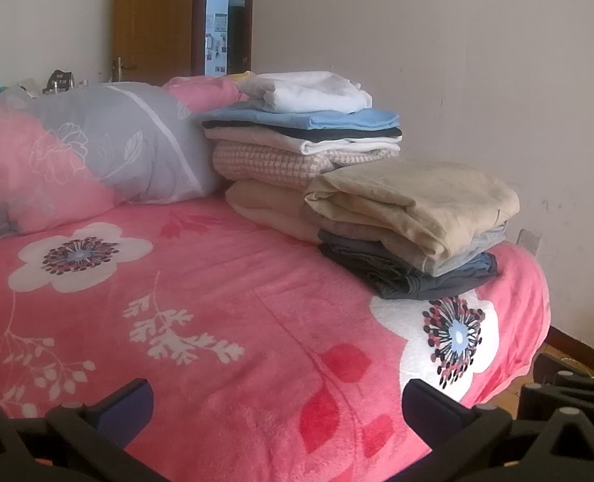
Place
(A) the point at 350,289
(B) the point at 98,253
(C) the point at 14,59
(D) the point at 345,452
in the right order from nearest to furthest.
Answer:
1. (D) the point at 345,452
2. (A) the point at 350,289
3. (B) the point at 98,253
4. (C) the point at 14,59

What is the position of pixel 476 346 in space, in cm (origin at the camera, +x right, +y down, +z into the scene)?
(23.7, 13.1, 45.3)

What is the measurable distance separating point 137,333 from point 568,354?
56.49 inches

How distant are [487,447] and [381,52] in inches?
65.17

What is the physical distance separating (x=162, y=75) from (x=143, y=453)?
103.10 inches

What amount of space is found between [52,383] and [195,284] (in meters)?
0.22

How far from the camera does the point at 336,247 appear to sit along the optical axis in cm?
55.5

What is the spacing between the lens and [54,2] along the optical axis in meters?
1.80

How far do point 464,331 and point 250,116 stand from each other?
428mm

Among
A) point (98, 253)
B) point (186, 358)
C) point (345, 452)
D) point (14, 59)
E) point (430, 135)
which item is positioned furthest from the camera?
point (14, 59)

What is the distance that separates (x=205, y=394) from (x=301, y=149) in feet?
1.12

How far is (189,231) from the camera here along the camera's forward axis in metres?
0.66

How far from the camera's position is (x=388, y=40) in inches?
55.69

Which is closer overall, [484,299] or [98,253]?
[484,299]

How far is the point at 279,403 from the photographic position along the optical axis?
301 mm

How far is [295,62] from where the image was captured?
1830 mm

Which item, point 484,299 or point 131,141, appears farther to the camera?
point 131,141

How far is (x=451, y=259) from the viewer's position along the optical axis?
45.5 cm

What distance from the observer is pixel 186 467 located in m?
0.24

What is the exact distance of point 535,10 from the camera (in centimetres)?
94.2

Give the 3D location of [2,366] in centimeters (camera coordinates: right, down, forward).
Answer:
(-31.0, 12.1, 30.2)

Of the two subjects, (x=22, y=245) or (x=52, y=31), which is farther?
(x=52, y=31)

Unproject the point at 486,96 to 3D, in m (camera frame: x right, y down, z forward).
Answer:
(0.672, -0.534, 1.189)
